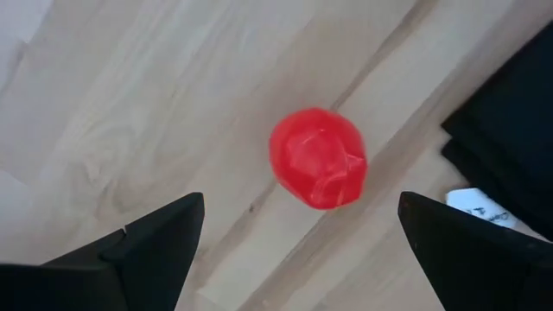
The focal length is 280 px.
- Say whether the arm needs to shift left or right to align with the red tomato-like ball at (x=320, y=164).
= right
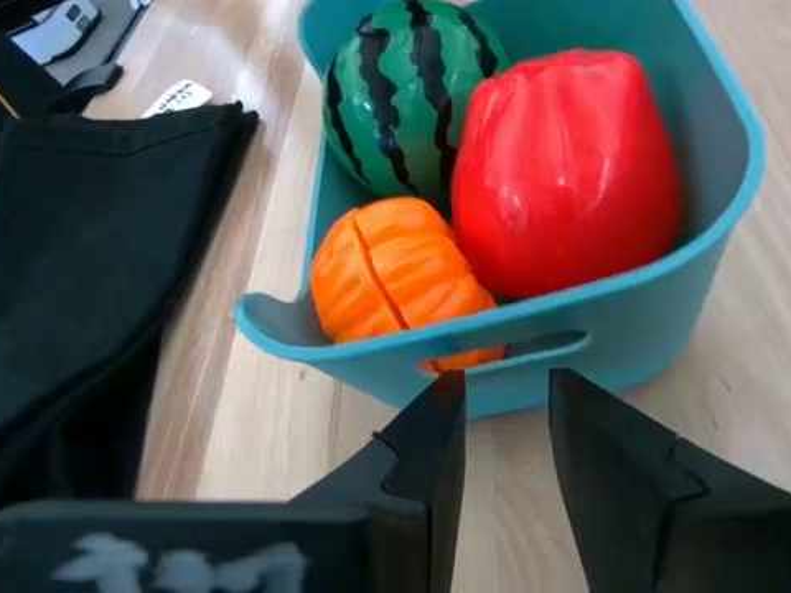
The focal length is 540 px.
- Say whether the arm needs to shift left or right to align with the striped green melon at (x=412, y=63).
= left
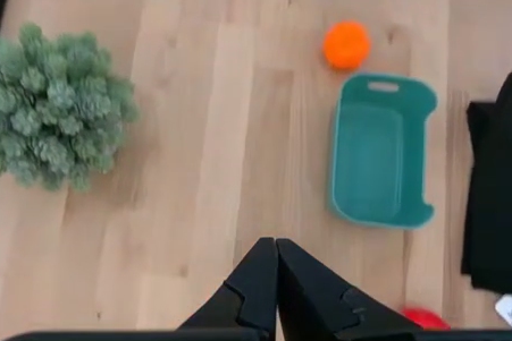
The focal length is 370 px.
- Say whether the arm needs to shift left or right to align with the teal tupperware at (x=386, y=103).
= right
